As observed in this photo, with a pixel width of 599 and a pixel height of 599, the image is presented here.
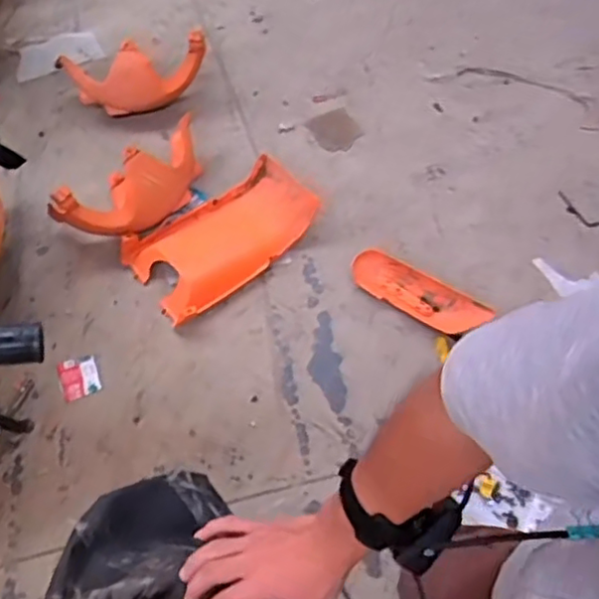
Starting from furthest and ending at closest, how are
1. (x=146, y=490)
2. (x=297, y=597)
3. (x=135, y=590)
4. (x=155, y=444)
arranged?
(x=155, y=444), (x=146, y=490), (x=135, y=590), (x=297, y=597)

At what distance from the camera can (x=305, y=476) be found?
1.37 meters

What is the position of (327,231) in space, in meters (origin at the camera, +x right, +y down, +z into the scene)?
(0.069, -0.181, 1.698)

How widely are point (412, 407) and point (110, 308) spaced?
1.18m

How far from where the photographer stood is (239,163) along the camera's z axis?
1.89 m

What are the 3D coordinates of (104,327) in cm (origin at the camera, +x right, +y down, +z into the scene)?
(-48.0, 6.8, 152.5)

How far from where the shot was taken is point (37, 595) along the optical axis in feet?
4.04

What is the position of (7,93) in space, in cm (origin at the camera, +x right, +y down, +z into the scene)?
(-97.7, -68.8, 197.6)

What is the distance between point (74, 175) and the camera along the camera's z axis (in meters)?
1.71

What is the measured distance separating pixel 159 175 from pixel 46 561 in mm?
897

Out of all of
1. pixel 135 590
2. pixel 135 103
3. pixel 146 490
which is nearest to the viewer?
pixel 135 590

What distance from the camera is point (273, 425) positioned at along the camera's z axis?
55.99 inches

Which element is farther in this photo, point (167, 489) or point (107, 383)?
point (107, 383)

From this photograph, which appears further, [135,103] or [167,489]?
[135,103]

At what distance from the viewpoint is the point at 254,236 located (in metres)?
1.60

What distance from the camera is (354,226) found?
1.71m

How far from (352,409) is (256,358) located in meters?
0.24

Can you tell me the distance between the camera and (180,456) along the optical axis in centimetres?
137.5

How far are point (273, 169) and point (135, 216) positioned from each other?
1.331 feet

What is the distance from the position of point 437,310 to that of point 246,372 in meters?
0.48

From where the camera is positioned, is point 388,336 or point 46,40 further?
point 46,40

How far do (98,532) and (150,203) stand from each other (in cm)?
94.1

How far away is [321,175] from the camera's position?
1779mm
